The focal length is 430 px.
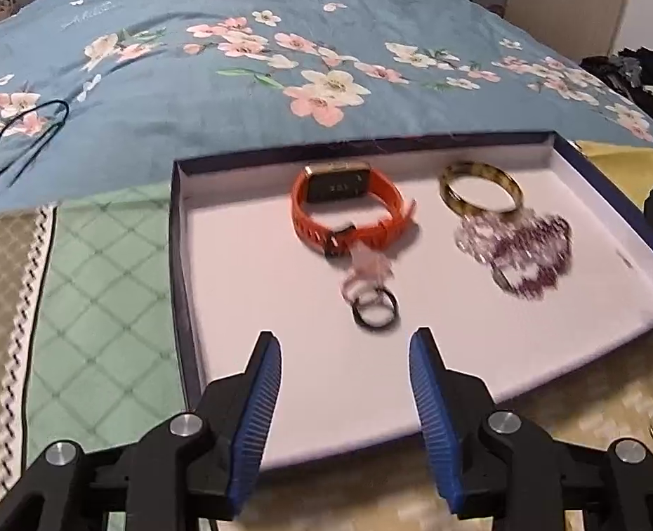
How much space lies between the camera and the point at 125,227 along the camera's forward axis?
0.799 ft

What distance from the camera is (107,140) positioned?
0.401 metres

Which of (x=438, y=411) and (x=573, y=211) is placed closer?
(x=438, y=411)

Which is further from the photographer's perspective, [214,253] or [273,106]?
[273,106]

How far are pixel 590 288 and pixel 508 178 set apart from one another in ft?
0.342

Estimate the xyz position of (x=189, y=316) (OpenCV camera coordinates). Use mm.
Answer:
(-66, 25, 200)

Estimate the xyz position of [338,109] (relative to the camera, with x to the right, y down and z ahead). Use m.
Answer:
(0.014, -0.182, 0.485)

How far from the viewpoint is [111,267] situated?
222 millimetres

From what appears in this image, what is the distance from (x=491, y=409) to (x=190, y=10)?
2.815 ft

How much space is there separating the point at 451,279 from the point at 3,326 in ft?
0.820

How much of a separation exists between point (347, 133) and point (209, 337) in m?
0.326

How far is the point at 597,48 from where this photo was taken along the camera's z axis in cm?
159.6

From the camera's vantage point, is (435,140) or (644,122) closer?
(435,140)

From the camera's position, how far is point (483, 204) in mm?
281

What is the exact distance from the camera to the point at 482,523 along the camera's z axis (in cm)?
14.4

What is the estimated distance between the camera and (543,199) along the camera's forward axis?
0.293 m

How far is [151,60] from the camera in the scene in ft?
1.703

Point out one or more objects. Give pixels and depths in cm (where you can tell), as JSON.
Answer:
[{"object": "mottled bangle", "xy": [480, 194]}, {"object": "shallow tray", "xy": [189, 286]}, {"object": "orange watch", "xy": [354, 208], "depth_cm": 26.7}, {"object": "black ring", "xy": [375, 308]}, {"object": "green checked cloth", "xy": [101, 307], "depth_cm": 20.3}, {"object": "purple bead bracelet", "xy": [526, 251]}]
